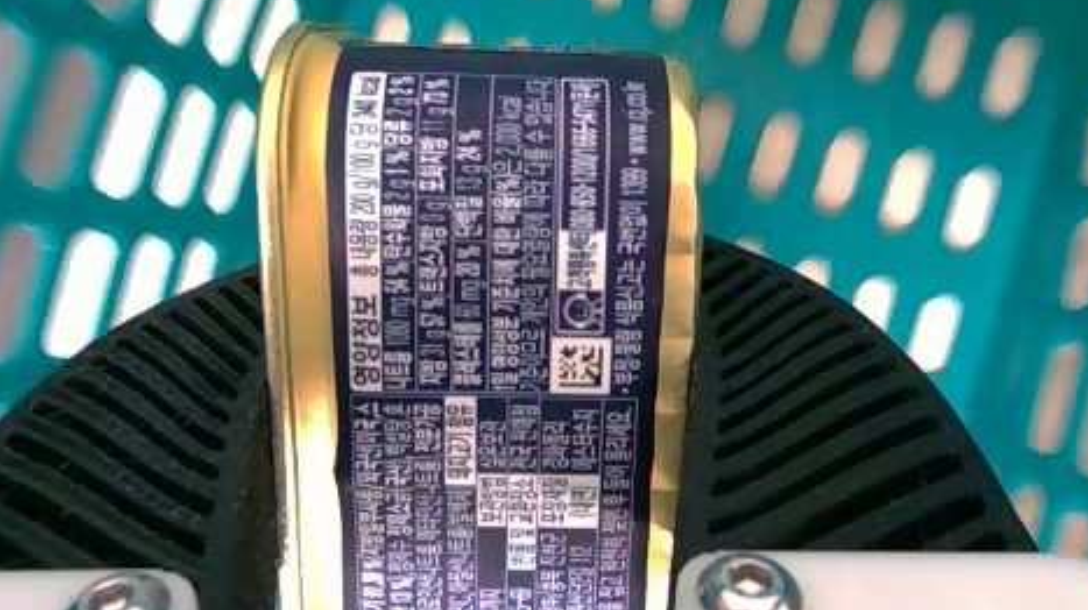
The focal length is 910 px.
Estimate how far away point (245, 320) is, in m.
0.11
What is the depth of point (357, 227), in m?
0.10
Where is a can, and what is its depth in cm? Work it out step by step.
Pixel: (488, 227)
Edge pixels: (273, 388), (687, 374)
Span in pixels = √((687 - 273)² + (388 - 374)²) = 414 px
Physical span ≈ 4.7 cm
Depth = focal length × physical span / span in pixels = 910 × 4.7 / 414 = 10.3 cm
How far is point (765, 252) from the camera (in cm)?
24.4
